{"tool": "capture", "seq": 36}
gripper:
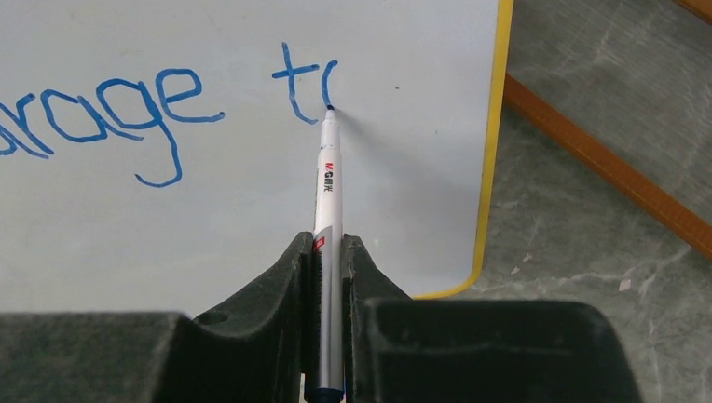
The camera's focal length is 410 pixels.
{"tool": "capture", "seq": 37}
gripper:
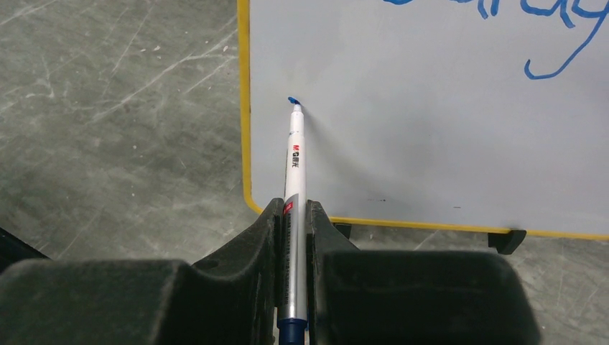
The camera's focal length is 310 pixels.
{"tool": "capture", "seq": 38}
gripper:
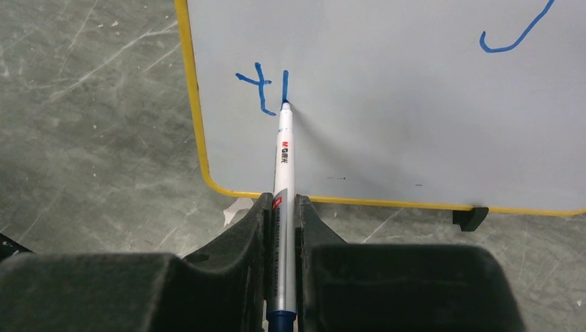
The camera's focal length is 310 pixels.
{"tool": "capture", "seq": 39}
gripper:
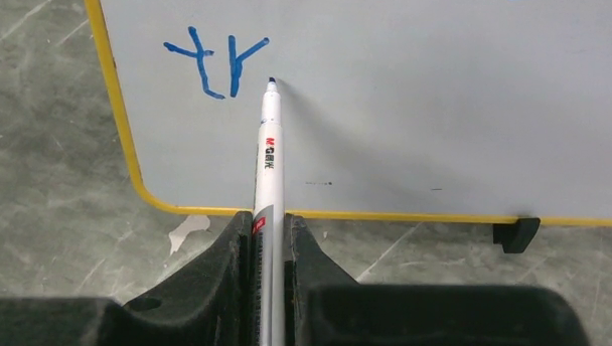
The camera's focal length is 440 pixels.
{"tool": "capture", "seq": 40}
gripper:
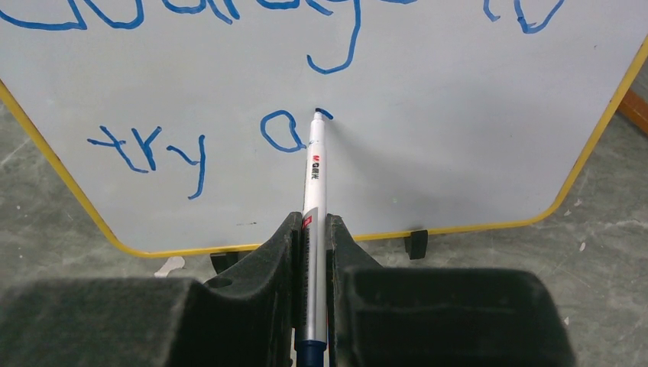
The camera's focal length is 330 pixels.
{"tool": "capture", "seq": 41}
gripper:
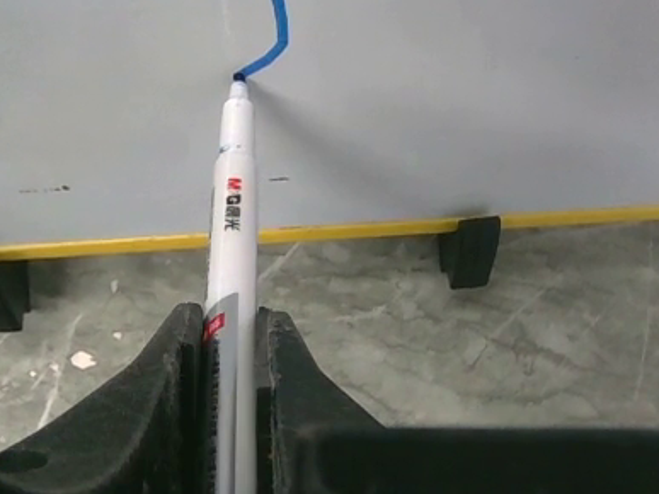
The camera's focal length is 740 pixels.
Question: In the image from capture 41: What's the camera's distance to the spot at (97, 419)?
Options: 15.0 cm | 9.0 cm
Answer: 9.0 cm

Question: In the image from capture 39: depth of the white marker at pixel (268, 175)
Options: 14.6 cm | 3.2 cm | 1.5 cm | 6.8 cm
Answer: 14.6 cm

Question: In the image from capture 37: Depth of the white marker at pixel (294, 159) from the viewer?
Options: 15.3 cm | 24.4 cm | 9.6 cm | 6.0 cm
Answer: 15.3 cm

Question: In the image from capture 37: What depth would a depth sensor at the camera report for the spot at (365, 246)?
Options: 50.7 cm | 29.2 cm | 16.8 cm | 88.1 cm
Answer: 29.2 cm

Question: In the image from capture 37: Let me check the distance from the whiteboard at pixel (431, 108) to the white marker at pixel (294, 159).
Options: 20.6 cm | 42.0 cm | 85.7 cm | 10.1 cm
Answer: 10.1 cm

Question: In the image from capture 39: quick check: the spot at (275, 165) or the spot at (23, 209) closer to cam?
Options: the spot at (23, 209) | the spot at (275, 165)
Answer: the spot at (275, 165)

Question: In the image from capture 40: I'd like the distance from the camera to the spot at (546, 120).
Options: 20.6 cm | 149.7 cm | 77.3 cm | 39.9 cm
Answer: 20.6 cm

